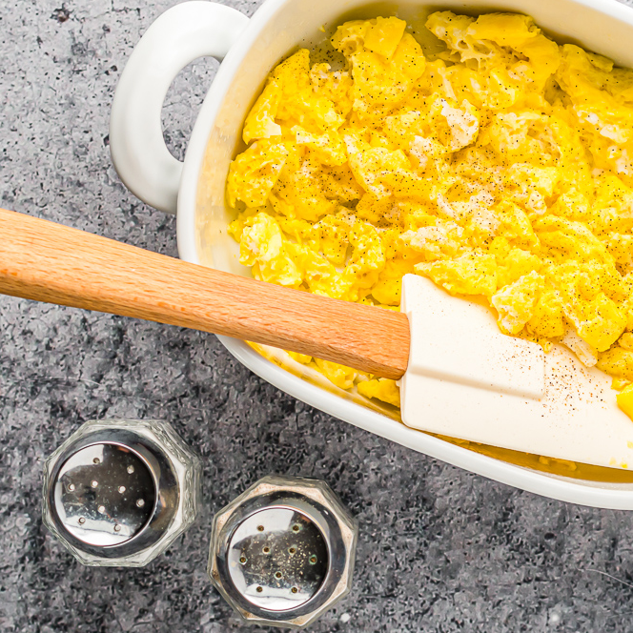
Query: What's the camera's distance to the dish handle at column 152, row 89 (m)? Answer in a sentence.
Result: The camera is separated from the dish handle at column 152, row 89 by 0.29 m.
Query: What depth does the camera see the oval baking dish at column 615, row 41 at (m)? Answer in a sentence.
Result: The z-distance from the camera to the oval baking dish at column 615, row 41 is 0.32 m.
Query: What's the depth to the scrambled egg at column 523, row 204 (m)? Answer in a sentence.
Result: The scrambled egg at column 523, row 204 has a depth from the camera of 0.32 m.
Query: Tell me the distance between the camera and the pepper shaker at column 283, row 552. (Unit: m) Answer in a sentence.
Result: In camera coordinates, the pepper shaker at column 283, row 552 has a depth of 0.32 m.
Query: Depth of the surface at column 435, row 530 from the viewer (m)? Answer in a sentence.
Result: By my estimate, the surface at column 435, row 530 is 0.34 m from the camera.
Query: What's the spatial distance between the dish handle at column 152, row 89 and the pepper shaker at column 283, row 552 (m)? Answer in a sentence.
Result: Between the dish handle at column 152, row 89 and the pepper shaker at column 283, row 552, the distance is 0.14 m.
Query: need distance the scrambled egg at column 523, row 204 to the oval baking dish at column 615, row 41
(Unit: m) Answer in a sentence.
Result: distance from the scrambled egg at column 523, row 204 to the oval baking dish at column 615, row 41 is roughly 0.06 m
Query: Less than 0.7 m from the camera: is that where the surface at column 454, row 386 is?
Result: yep
